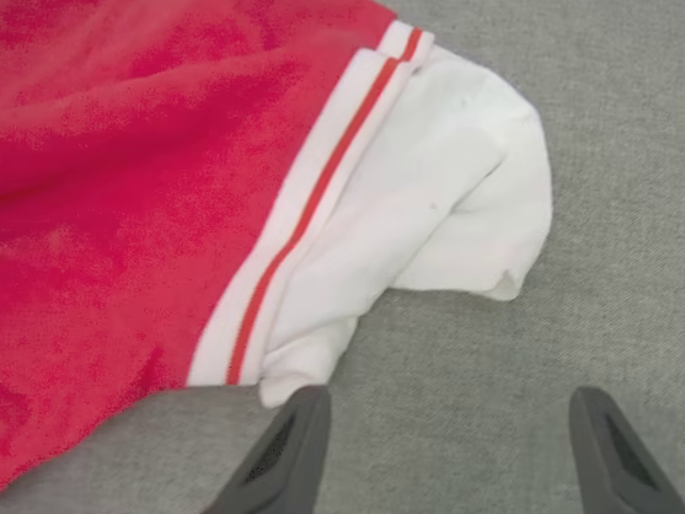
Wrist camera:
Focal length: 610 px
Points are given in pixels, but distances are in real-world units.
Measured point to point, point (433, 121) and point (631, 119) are 7.9 cm apart.
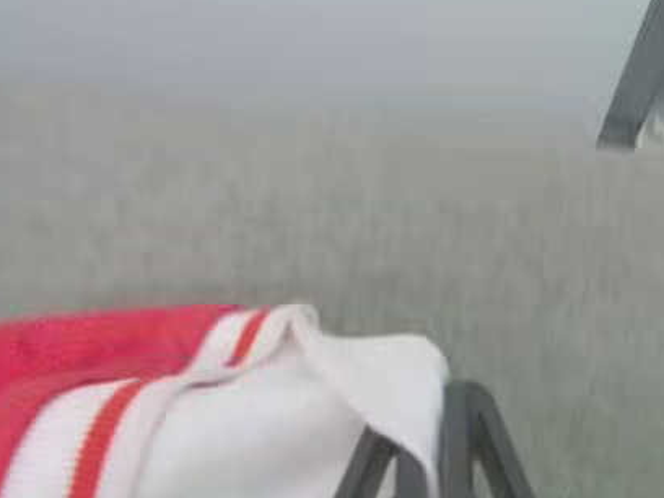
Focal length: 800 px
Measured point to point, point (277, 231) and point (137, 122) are 5.5 cm apart.
